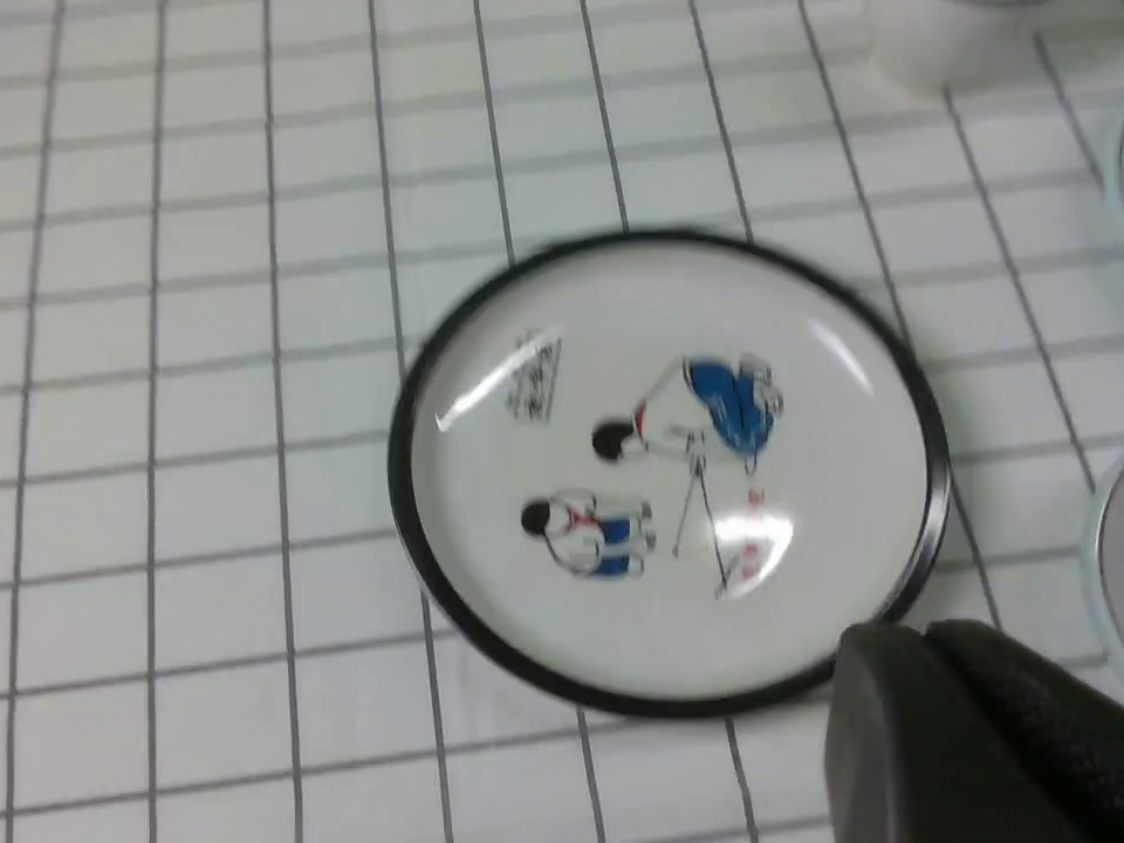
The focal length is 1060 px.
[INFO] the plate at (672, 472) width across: 19.5 cm
